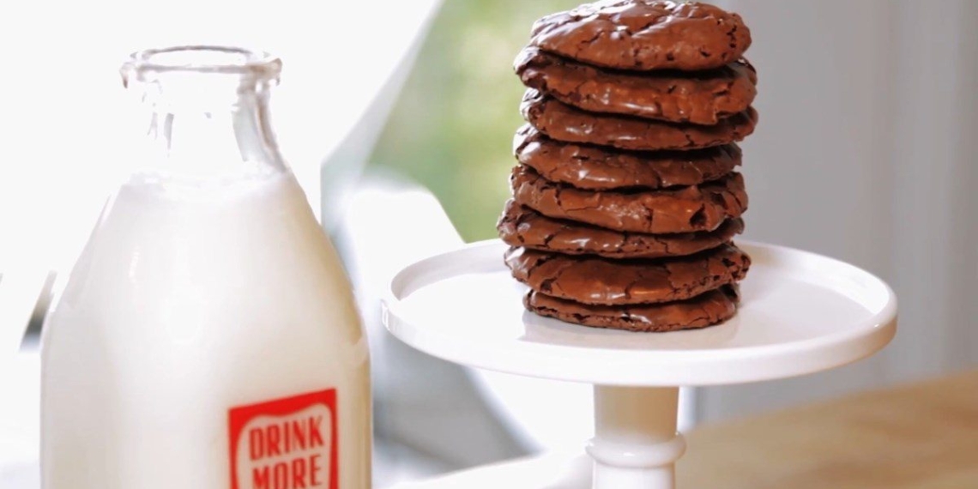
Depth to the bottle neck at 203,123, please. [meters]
I'd estimate 0.568 meters.
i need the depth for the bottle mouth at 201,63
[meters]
It's 0.558 meters away.
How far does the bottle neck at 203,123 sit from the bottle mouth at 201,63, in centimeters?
Around 1.9 centimeters, point to point.
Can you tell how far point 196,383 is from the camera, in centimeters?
Its depth is about 55.8 centimeters.
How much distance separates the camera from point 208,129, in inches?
Around 22.4 inches.
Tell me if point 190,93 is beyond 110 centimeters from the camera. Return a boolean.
false
